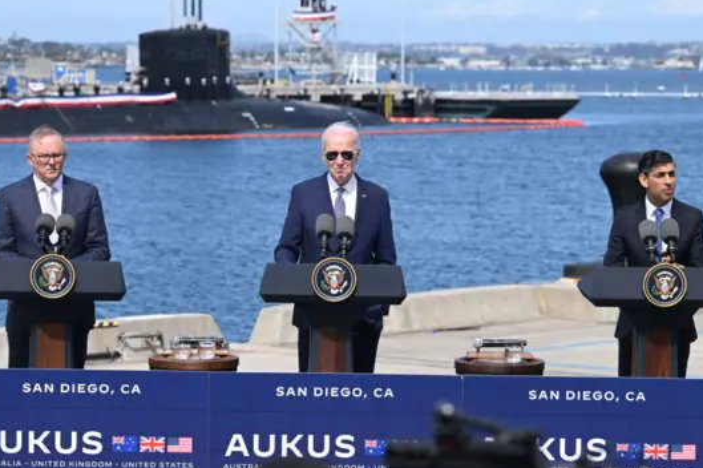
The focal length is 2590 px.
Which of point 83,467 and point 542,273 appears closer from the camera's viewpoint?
point 83,467

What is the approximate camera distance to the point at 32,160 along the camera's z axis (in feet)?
40.7

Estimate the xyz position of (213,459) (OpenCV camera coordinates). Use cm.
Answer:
(-61, 100, 1150)

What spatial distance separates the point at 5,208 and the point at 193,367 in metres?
1.19

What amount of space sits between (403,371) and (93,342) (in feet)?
7.23

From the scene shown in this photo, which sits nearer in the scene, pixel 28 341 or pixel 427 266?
pixel 28 341

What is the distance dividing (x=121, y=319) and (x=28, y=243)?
5943mm

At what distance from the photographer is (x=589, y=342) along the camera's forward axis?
20285mm

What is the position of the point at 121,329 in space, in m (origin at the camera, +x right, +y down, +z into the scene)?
(-1.61, 0.67, 18.21)

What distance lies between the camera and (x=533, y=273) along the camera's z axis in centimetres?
5871

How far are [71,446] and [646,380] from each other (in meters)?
2.54

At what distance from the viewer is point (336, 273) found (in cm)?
1191

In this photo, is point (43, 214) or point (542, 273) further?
point (542, 273)

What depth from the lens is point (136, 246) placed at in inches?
2564

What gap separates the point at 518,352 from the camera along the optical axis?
12696mm

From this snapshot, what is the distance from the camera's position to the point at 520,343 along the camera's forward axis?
12.7 metres

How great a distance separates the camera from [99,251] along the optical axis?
12.6m

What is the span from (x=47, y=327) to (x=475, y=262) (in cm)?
4916

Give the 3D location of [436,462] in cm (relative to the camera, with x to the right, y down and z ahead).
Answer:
(13, 36, 406)

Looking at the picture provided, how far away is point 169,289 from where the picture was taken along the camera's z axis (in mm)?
52188

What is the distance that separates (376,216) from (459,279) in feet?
141
